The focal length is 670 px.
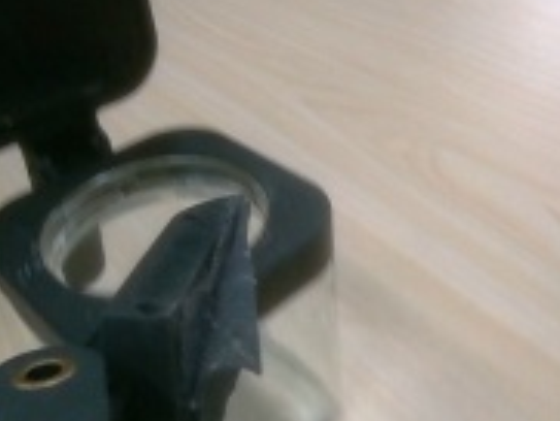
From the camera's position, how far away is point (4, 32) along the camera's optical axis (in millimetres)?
185

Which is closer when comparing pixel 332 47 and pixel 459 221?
pixel 459 221

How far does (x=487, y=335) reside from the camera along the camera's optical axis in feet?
0.790

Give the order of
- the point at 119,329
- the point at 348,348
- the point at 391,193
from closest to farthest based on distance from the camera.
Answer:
the point at 119,329
the point at 348,348
the point at 391,193

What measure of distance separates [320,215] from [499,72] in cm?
27.8

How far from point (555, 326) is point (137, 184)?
0.157 meters

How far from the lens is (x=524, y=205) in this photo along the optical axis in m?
0.298

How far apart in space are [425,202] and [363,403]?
114 mm

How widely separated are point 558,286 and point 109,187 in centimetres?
17.3

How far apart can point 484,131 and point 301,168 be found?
0.102m

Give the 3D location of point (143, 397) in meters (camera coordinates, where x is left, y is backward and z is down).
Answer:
(0.014, -0.073, 0.020)

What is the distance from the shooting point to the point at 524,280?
0.262 metres

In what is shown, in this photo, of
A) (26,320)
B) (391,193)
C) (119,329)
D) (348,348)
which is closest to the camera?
(119,329)

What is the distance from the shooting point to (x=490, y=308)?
25.2 centimetres

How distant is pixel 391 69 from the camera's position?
1.364 ft

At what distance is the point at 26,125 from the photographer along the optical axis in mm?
198

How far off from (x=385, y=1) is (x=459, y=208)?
257 mm

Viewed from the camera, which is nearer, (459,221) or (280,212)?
(280,212)

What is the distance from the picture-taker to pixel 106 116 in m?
0.396

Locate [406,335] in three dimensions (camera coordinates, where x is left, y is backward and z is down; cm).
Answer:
(-4.7, -24.5, 4.6)

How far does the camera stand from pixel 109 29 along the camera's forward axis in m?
0.199

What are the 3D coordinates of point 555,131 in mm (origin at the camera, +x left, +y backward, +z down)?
(-148, -346, -42)
